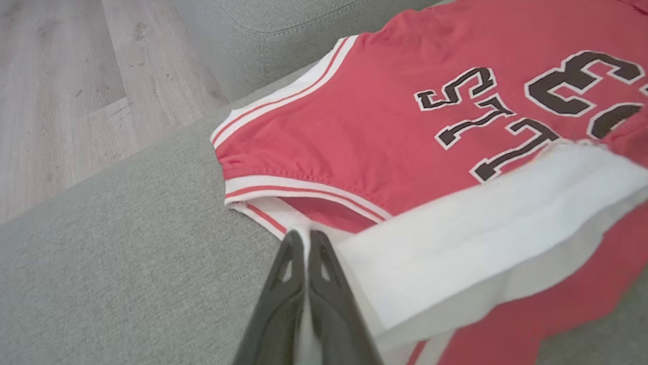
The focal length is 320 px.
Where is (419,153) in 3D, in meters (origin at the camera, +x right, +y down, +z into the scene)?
(0.059, -0.018, 0.203)

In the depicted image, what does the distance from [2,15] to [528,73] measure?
93.33 inches

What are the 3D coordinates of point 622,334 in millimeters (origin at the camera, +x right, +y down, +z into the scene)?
(137, 69, 140)

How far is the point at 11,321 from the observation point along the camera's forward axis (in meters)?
0.19

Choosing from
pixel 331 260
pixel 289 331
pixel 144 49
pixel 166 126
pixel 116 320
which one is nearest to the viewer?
pixel 289 331

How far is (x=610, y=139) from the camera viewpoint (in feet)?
0.61

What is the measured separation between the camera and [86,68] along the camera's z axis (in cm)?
108.6

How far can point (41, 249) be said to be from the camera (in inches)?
8.75

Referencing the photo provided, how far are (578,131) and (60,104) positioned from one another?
4.266ft

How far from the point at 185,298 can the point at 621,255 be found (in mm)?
225

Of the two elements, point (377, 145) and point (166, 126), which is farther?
point (166, 126)

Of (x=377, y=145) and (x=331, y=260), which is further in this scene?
(x=377, y=145)

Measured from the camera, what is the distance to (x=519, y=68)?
243mm

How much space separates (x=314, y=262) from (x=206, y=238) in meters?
0.14

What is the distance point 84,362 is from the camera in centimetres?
16.2

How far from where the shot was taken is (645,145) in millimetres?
175

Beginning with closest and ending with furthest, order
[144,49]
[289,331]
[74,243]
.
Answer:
[289,331], [74,243], [144,49]

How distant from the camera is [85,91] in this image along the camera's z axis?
1003 mm

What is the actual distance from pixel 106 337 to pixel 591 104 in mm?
334

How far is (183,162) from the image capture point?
0.25 m

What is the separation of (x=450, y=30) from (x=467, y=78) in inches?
2.66

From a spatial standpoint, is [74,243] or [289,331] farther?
[74,243]

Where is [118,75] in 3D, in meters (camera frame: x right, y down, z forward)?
(-0.683, -0.358, 1.036)
